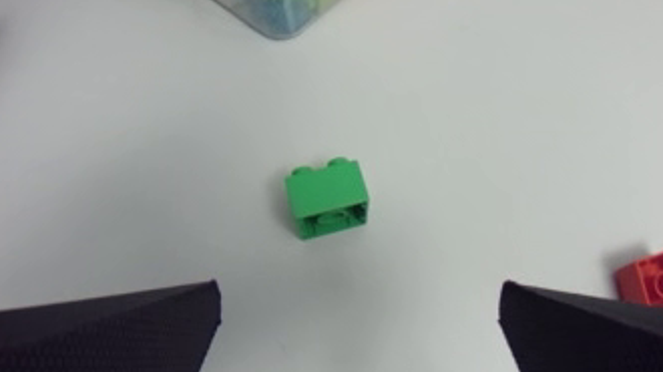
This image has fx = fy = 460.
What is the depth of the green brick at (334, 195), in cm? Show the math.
Actual span ≈ 3.3 cm
Edges: (288, 207), (366, 188)
Span in pixels = √((366 - 288)² + (207 - 188)²) = 80 px
Depth = focal length × actual span / span in pixels = 460 × 3.3 / 80 = 19.0 cm
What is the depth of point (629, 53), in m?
0.267
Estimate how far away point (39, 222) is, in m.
0.206
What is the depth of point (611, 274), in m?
0.205
